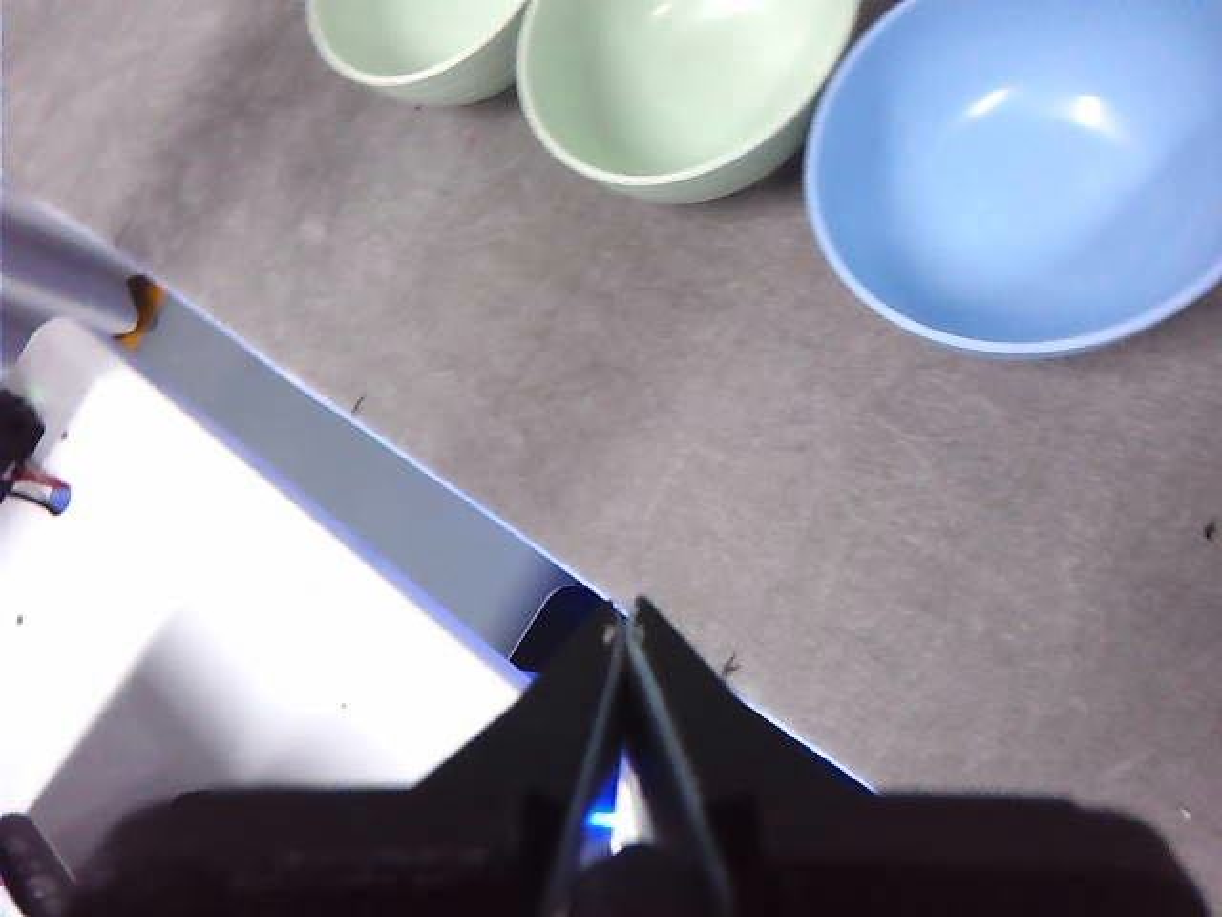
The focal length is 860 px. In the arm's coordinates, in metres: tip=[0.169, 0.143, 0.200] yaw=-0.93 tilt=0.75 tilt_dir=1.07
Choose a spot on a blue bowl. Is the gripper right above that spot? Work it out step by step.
Blue bowl: pixel (1016, 153)
Going straight down, the gripper lands at: (815, 680)
Gap right in the picture ≈ 0.086 m
Gap up in the picture ≈ 0.189 m
Picture right, in the arm's axes = (cos(yaw), sin(yaw)) = (cos(-0.93), sin(-0.93)) = (0.598, -0.802)
Picture up, in the arm's axes = (-sin(yaw), cos(yaw)) = (0.802, 0.598)
Move = gap right × picture right + gap up × picture up = 0.086 × (0.598, -0.802) + 0.189 × (0.802, 0.598) = (0.203, 0.044) m
Goal = tip + move = (0.169, 0.143) + (0.203, 0.044) = (0.372, 0.187) m
Distance to move = √(0.203² + 0.044²) = 0.208 m
Lined up (within 0.02 m)? 0.208 ≥ 0.02, so no
